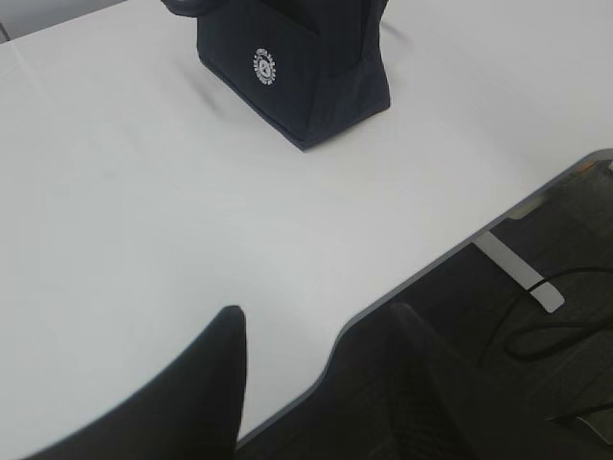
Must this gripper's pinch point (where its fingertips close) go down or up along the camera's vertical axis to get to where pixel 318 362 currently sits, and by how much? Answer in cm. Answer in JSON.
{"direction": "down", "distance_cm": 7.4}

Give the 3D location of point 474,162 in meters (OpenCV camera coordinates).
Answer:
(0.164, -0.051, 0.463)

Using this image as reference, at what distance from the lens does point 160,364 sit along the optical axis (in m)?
0.349

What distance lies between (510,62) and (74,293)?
517mm

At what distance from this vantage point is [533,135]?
1.585ft

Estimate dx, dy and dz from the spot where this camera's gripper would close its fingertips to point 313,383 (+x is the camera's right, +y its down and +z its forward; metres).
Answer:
(0.002, 0.086, 0.221)

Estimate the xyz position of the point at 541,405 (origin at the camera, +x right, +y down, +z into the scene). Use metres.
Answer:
(0.470, 0.382, 0.950)

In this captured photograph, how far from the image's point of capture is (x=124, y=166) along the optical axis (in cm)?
47.1

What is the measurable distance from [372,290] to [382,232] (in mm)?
59

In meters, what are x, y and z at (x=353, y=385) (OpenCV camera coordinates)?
(0.097, 0.350, 0.968)

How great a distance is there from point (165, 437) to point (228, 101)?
0.491m

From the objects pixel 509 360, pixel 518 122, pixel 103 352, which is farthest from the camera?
pixel 509 360

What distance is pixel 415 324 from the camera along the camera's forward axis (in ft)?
0.340

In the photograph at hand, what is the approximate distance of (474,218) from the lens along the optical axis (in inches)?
16.71

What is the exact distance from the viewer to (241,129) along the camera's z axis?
49.9 cm

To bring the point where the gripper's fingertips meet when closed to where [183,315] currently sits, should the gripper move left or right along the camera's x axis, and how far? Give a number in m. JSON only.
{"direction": "left", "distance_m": 0.100}

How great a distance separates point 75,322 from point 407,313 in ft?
1.106

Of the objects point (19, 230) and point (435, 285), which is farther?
point (435, 285)

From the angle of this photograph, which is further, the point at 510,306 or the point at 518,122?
the point at 510,306

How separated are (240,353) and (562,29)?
2.102 feet

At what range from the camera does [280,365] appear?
34.8 cm

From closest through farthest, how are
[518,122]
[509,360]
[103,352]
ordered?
1. [103,352]
2. [518,122]
3. [509,360]

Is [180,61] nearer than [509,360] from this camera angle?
Yes

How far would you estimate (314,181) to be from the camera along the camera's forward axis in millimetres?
453

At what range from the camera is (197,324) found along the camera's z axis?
0.367m

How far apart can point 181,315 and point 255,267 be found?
70mm

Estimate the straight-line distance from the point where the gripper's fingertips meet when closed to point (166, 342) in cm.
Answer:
27.0
